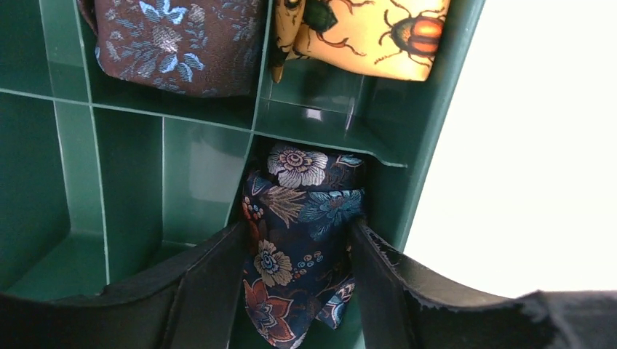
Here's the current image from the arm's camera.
Operator: Find the depth of the surface at (538, 123). No need to be exact. Use a full sentence.
Robot: The distance from the camera to the surface at (538, 123) comes out to 0.19 m.
Operator: What's the distance from my viewpoint to the surface at (157, 294)? No need to be exact. Answer in a sentence.
Robot: In camera coordinates, the surface at (157, 294) has a depth of 0.07 m.
Operator: The surface at (513, 55) or the surface at (498, 215): which one is nearer the camera? Answer in a sentence.
Robot: Between the surface at (513, 55) and the surface at (498, 215), the one that comes first in depth is the surface at (513, 55).
